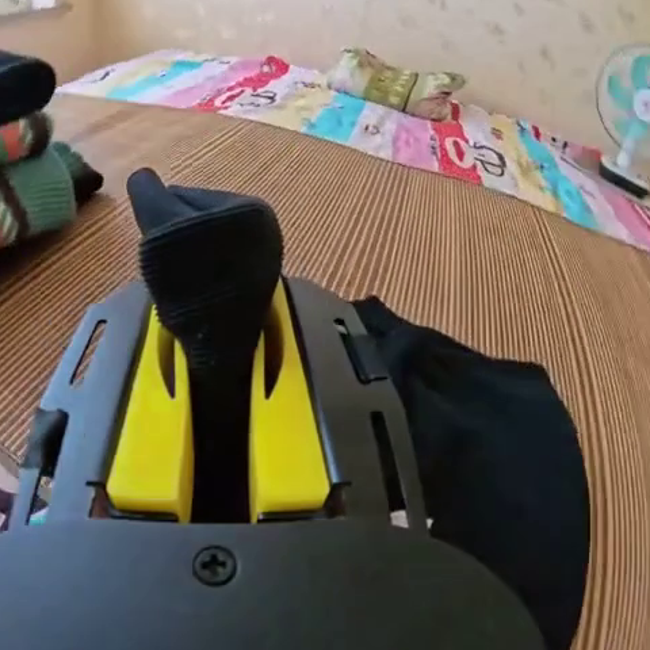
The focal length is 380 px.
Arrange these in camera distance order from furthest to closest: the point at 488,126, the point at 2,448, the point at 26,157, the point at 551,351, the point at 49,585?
the point at 488,126 > the point at 551,351 > the point at 26,157 > the point at 2,448 > the point at 49,585

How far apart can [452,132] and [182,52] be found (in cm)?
130.3

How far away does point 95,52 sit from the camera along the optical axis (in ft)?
4.830

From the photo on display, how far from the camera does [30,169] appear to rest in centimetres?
38.4

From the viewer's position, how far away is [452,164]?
3.193 ft

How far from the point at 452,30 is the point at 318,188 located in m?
1.207

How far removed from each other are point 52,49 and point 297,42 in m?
1.249

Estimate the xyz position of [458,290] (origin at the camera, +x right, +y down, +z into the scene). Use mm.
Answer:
(208, -48, 586)

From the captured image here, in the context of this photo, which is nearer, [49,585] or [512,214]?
[49,585]

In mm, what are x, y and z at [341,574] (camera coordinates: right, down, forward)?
(5, 37, 51)

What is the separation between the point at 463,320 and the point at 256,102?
0.935 metres

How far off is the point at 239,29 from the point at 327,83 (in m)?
0.583

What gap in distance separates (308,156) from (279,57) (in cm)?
104.9

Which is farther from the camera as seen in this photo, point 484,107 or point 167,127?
point 484,107

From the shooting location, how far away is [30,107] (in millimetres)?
370

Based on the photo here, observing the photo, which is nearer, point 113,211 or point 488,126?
point 113,211

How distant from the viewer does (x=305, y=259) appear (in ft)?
1.847

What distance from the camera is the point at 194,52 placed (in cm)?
149.1

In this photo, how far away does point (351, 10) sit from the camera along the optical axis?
1.278 m

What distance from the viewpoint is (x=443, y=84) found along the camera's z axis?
124.7 cm

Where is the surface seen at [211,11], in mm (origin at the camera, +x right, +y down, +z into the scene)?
(-441, -1464, 1345)

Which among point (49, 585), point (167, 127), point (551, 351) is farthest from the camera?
point (167, 127)

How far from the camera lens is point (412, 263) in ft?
2.013
